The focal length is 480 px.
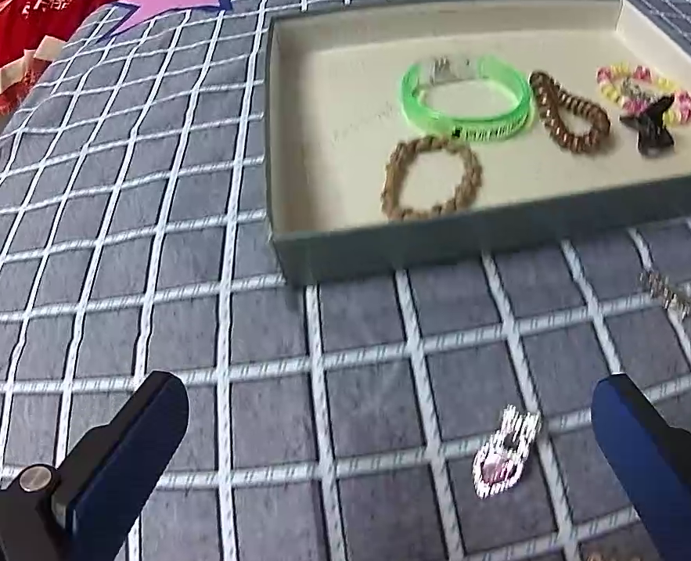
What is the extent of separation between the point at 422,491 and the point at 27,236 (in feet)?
0.858

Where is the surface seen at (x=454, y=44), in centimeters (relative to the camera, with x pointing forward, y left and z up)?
(31.6, -7.8, 17.2)

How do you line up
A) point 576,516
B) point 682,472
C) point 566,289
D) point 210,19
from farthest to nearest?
1. point 210,19
2. point 566,289
3. point 576,516
4. point 682,472

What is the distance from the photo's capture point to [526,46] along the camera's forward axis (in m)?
0.309

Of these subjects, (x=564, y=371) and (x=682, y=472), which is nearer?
(x=682, y=472)

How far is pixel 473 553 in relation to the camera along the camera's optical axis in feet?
0.465

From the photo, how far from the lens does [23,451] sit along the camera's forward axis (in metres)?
0.175

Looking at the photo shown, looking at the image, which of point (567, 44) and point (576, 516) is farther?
point (567, 44)

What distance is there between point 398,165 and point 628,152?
13.5 cm

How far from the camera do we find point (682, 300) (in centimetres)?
18.1

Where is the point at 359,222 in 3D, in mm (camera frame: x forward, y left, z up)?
(226, -7, 27)

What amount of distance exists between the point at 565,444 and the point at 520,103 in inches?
7.09

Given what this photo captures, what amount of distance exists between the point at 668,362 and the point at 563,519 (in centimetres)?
8.1

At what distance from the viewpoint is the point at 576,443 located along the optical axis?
0.158 m

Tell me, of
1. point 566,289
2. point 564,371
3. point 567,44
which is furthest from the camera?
point 567,44

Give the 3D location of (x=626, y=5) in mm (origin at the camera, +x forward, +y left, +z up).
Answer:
(296, -226, 221)

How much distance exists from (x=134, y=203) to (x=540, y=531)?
0.255 m

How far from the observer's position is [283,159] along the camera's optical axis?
24.5 centimetres

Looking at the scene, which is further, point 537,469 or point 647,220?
point 647,220

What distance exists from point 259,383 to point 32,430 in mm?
115

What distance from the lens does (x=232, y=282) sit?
217 millimetres

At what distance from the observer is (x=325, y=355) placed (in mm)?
192

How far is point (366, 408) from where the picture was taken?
178 mm
